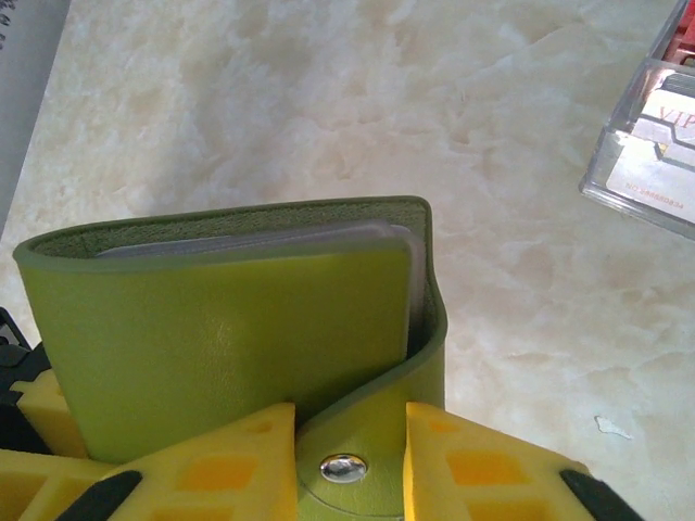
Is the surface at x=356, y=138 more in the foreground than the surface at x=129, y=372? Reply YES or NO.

NO

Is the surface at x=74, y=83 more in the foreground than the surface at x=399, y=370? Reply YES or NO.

NO

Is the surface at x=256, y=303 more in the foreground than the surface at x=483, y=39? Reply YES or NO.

YES

